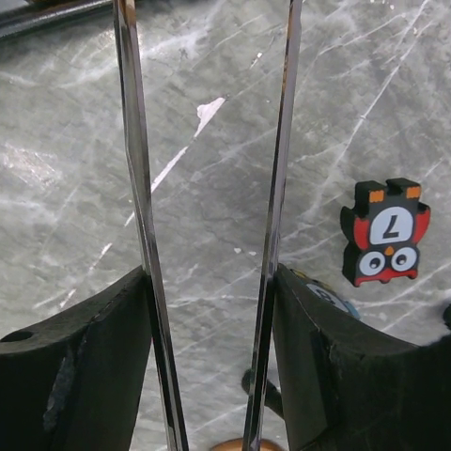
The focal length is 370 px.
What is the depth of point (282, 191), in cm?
23.9
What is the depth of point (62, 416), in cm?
6.6
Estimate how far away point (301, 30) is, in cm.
20.8
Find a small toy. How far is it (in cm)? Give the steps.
Location: (384, 225)
Edges: (344, 234), (426, 229)
Apparent size = sqrt((426 - 344)^2 + (234 - 229)^2) = 82 px
True size ≈ 5.4 cm
Distance = focal length * true size / apparent size = 370 * 5.4 / 82 = 24.4 cm
